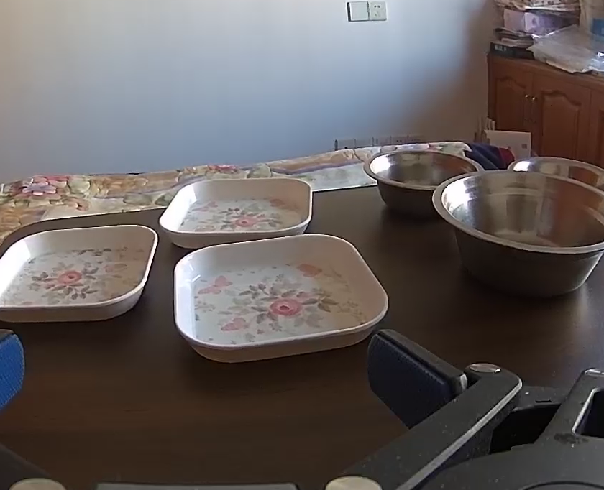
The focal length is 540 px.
Input: How much distance lies between pixel (485, 425) and pixel (405, 118), point to point? Use cm. Digits only.
Output: 241.2
Input: How much distance lies between pixel (589, 293) and pixel (418, 266), point to point? Use cm. Digits only.
Output: 15.5
Input: How much distance lies between pixel (68, 362) and pixel (589, 145), point to point? Use cm. Digits only.
Output: 188.8
Input: Checking: how far is pixel (589, 293) from my camera right now? Use cm. Digits only.
Output: 40.7
Input: What's the camera depth reading for pixel (589, 145)? Use cm. Digits only.
Output: 172.1
Input: how far past pixel (289, 414) is pixel (418, 266), depth-wise
Use cm. Digits only.
Output: 15.9
Input: Say which is nearer to the lens: pixel (68, 362) or pixel (405, 118).
Output: pixel (68, 362)
